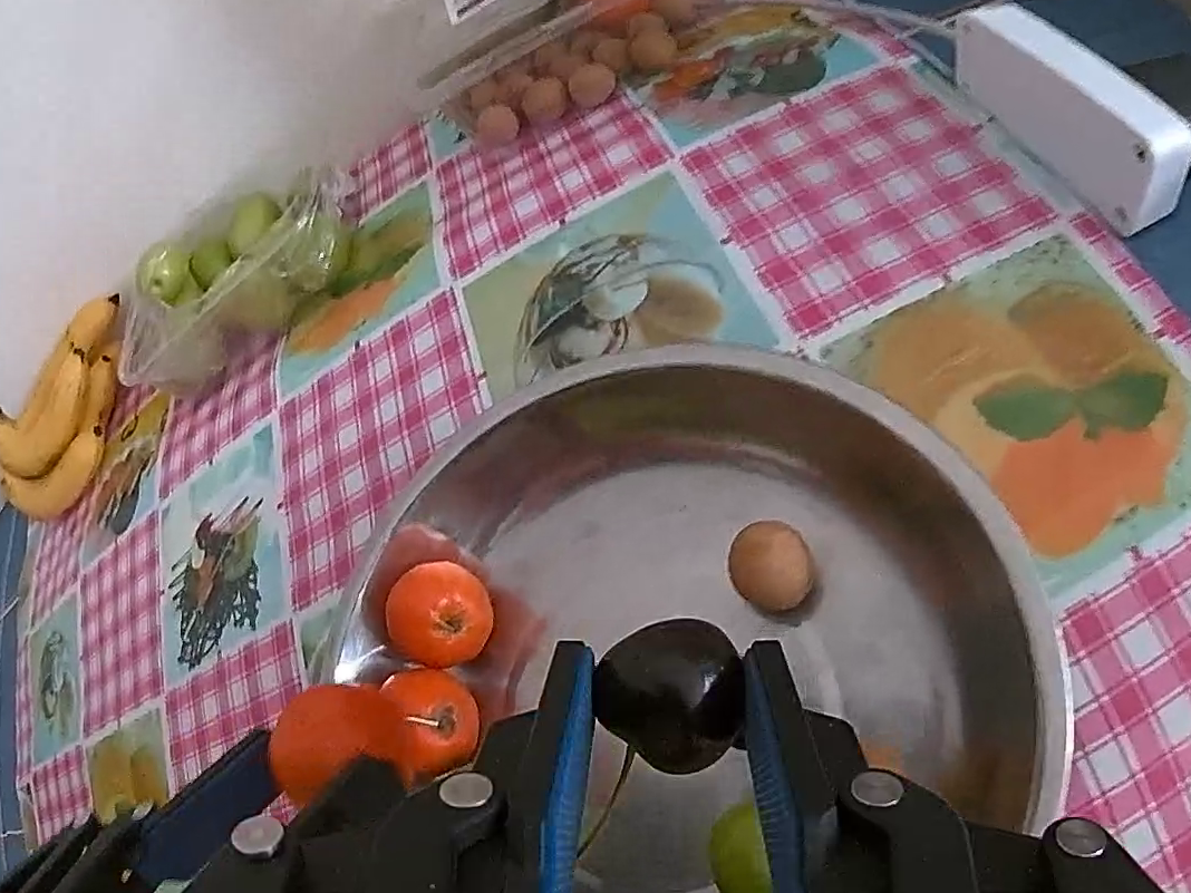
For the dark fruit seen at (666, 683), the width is 2.8 cm.
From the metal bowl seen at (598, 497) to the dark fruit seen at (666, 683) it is 13.5 cm.
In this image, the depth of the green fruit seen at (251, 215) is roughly 37.7 cm.
